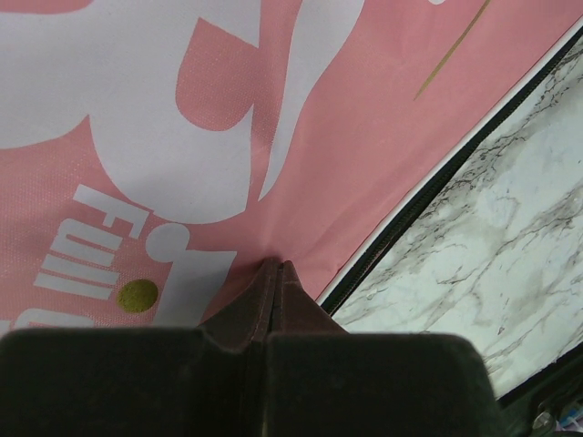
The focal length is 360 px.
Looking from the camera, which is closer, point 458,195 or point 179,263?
point 179,263

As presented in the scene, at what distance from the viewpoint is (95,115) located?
0.104 meters

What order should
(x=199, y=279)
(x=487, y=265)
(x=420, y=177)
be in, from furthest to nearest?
(x=487, y=265), (x=420, y=177), (x=199, y=279)

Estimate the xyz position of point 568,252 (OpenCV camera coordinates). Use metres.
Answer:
(0.213, 0.023, 0.274)

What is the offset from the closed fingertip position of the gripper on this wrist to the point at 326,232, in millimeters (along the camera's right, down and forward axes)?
(21, -14, 6)

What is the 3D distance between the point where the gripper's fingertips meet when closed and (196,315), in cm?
4.1

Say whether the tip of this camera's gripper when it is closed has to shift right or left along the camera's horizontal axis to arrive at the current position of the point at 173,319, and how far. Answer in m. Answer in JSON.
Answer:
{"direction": "left", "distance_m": 0.044}

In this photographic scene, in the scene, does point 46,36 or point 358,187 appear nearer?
point 46,36

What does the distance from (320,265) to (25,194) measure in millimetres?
112

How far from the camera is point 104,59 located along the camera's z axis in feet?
0.327

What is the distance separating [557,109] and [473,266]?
0.101m

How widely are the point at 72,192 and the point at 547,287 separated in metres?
0.328

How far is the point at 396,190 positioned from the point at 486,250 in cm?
10.4

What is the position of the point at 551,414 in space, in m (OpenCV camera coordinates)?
(0.291, 0.217, 0.399)

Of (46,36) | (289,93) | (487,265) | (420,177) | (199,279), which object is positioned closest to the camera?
(46,36)

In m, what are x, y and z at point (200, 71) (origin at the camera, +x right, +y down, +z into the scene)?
(-0.029, -0.047, 0.110)

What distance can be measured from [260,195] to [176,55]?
2.11 inches

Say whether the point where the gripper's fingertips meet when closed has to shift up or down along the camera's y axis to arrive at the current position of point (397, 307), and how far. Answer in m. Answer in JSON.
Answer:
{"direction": "down", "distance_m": 0.031}

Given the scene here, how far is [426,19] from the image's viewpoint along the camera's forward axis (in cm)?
13.0

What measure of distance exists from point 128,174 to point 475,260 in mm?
204

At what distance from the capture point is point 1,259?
11.0cm

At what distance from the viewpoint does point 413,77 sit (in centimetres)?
13.9

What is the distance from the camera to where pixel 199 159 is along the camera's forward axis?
0.396 ft

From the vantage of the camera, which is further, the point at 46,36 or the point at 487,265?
the point at 487,265

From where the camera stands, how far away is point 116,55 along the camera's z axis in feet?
0.328

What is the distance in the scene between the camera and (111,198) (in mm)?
116

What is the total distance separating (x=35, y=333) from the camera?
0.034m
